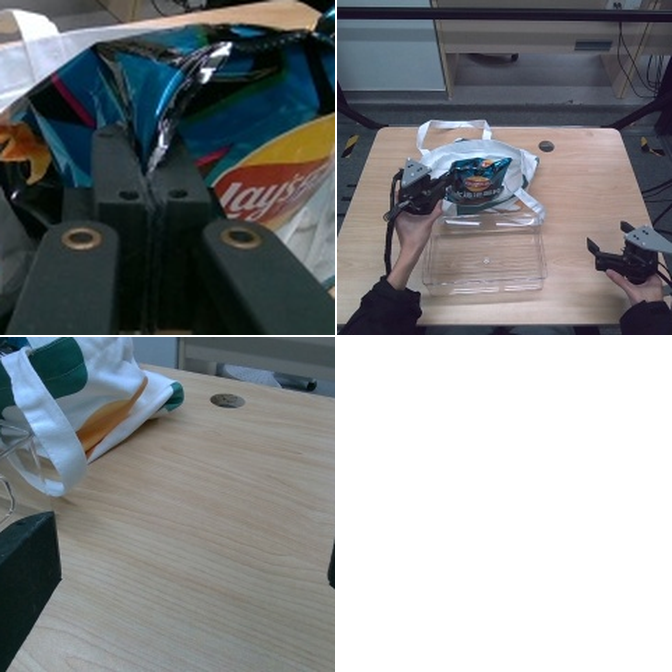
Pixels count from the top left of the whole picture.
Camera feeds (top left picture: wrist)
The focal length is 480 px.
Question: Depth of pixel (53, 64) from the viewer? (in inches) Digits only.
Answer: 11.9

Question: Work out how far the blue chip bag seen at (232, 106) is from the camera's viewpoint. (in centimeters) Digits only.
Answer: 12.0

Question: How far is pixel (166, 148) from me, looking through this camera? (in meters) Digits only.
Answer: 0.101

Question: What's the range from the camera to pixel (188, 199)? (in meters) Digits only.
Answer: 0.084

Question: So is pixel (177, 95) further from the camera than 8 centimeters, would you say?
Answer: yes

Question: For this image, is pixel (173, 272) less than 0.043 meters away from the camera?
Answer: no

